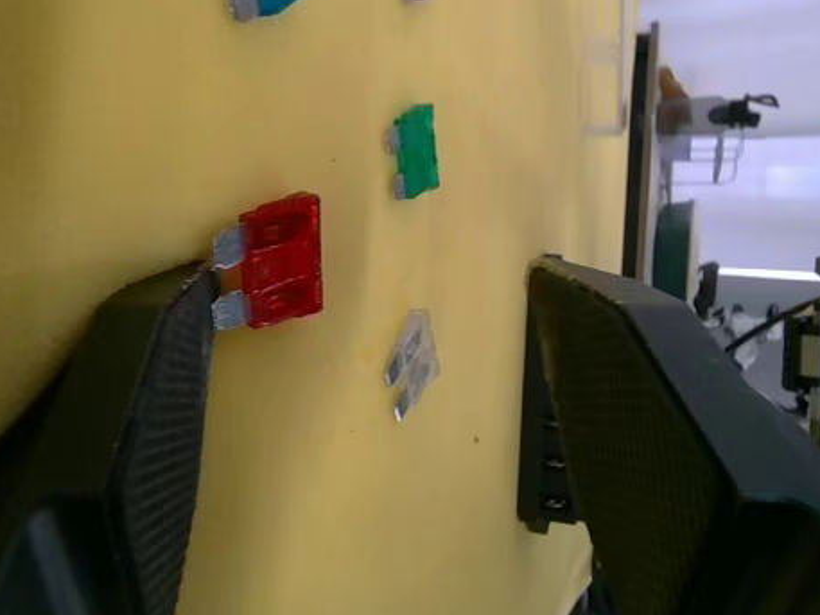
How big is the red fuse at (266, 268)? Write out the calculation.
True span ≈ 1.7 cm
Edges: (264, 204), (268, 324)
Span in pixels = sqrt((268 - 264)^2 + (324 - 204)^2) = 120 px
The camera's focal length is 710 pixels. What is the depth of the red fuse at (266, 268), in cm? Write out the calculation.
Depth = focal length * true span / span in pixels = 710 * 1.7 / 120 = 10.1 cm
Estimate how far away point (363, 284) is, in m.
0.136
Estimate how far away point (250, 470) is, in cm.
10.3
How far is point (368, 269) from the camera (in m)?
0.138
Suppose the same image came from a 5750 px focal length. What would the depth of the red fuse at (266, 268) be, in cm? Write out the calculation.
Depth = focal length * true span / span in pixels = 5750 * 1.7 / 120 = 81.5 cm
